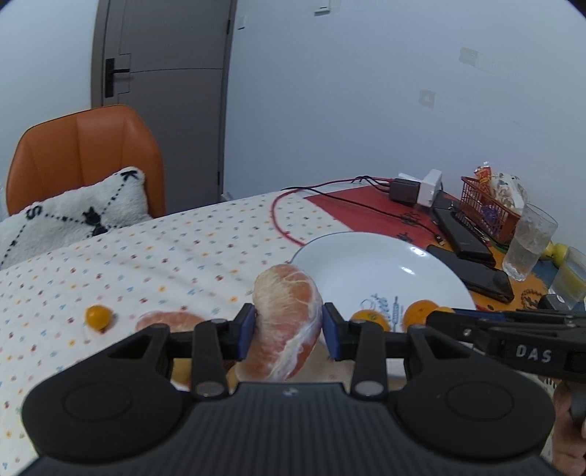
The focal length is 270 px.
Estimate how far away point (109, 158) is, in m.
0.618
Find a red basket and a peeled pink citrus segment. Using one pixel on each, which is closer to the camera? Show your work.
Red basket: at (491, 215), depth: about 48.7 cm
Peeled pink citrus segment: at (285, 296), depth: about 14.9 cm
Comparison: 14.9 < 48.7
Answer: peeled pink citrus segment
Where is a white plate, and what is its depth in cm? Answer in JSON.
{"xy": [357, 270], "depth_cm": 31.7}
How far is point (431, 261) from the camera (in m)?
0.307
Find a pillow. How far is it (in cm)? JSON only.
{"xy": [70, 217], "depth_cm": 49.4}
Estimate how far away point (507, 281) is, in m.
0.331
